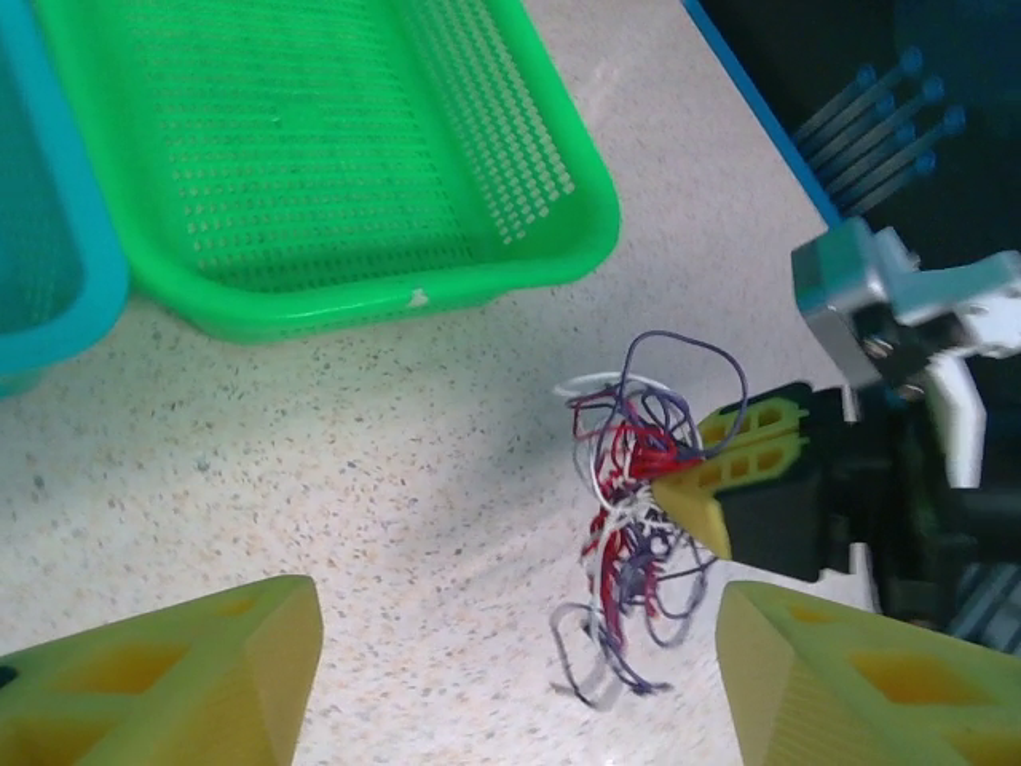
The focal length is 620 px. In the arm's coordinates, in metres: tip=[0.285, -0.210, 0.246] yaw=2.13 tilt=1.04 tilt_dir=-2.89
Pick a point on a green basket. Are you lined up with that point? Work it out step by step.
Green basket: at (316, 166)
Where the gripper would land if lowered straight down: (283, 676)
Offset right in the picture ≈ -0.032 m (measured parallel to the ground, though from here the point appears right of the landing spot)
Offset up in the picture ≈ 0.290 m
Picture right, in the arm's axes = (cos(yaw), sin(yaw)) = (cos(2.13), sin(2.13)) = (-0.531, 0.848)
Picture up, in the arm's axes = (-sin(yaw), cos(yaw)) = (-0.848, -0.531)
Move = offset right · picture right + offset up · picture up = -0.032 · (-0.531, 0.848) + 0.290 · (-0.848, -0.531) = (-0.229, -0.181) m
Goal = tip + move = (0.285, -0.210) + (-0.229, -0.181) = (0.056, -0.391) m
Distance to move = √((-0.229)² + (-0.181)²) = 0.292 m
Lined up (within 0.02 m)? 0.292 ≥ 0.02, so no
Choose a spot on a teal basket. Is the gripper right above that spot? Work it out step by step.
Teal basket: at (61, 259)
Where the gripper would land if lowered straight down: (283, 676)
Offset right in the picture ≈ -0.116 m
Offset up in the picture ≈ 0.134 m
Picture right, in the arm's axes = (cos(yaw), sin(yaw)) = (cos(2.13), sin(2.13)) = (-0.531, 0.848)
Picture up, in the arm's axes = (-sin(yaw), cos(yaw)) = (-0.848, -0.531)
Move = offset right · picture right + offset up · picture up = -0.116 · (-0.531, 0.848) + 0.134 · (-0.848, -0.531) = (-0.052, -0.170) m
Goal = tip + move = (0.285, -0.210) + (-0.052, -0.170) = (0.233, -0.380) m
Distance to move = √((-0.052)² + (-0.170)²) = 0.178 m
Lined up (within 0.02 m)? 0.178 ≥ 0.02, so no
